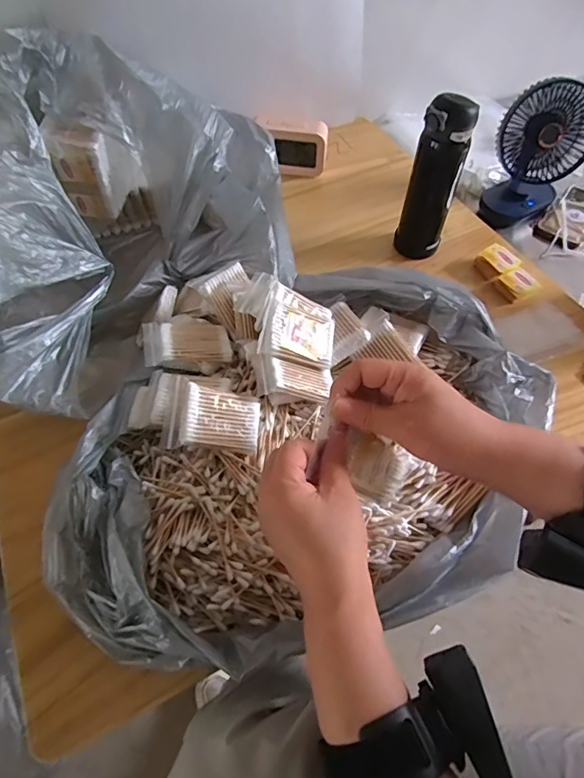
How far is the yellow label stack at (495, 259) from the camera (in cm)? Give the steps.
Edges: (477, 270), (512, 252)
Physical size: about 5.7 cm
Size in pixels = sqrt((512 - 477)^2 + (270 - 252)^2) = 39 px
Focal length: about 470 px
Distance from the camera = focal length * physical size / size in pixels = 470 * 5.7 / 39 = 68.7 cm
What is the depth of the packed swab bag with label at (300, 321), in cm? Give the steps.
Edges: (261, 317), (333, 337)
Physical size: about 7.7 cm
Size in pixels = sqrt((333 - 261)^2 + (337 - 317)^2) = 75 px
Distance from the camera = focal length * physical size / size in pixels = 470 * 7.7 / 75 = 48.3 cm
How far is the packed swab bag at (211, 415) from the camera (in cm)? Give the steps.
Edges: (165, 415), (260, 415)
Physical size: about 8.9 cm
Size in pixels = 260 - 165 = 95 px
Distance from the camera = focal length * physical size / size in pixels = 470 * 8.9 / 95 = 44.0 cm
